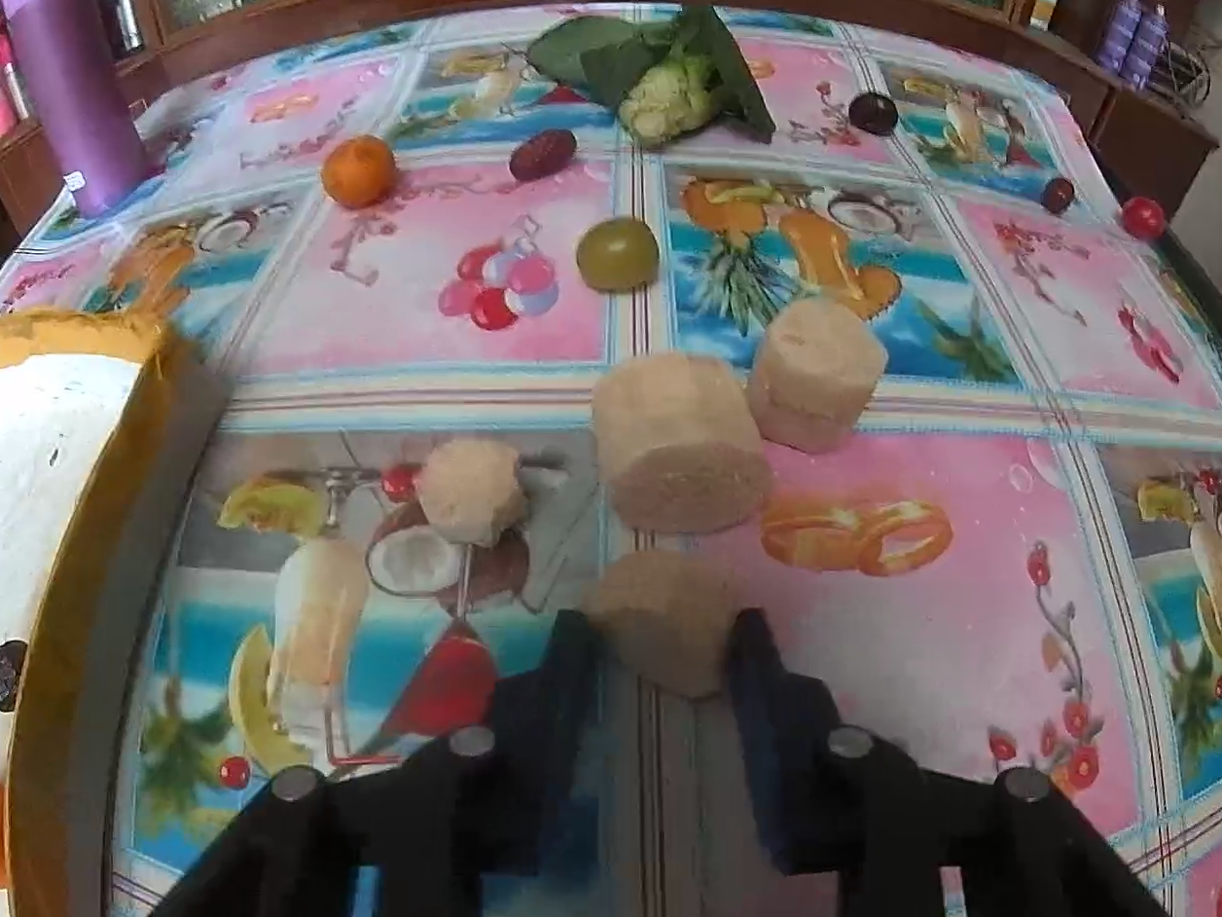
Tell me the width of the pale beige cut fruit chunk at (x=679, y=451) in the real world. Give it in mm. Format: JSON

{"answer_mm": 34}

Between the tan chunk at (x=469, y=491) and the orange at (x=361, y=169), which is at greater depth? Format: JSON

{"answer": "orange"}

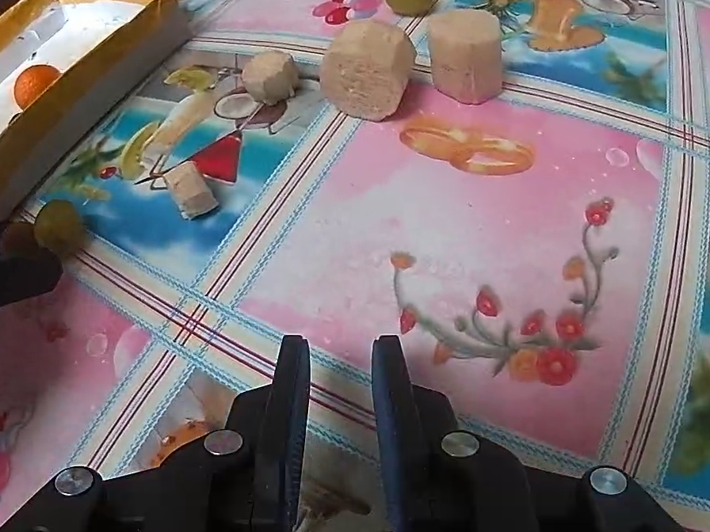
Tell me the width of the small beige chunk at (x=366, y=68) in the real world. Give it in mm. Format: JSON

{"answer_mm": 34}

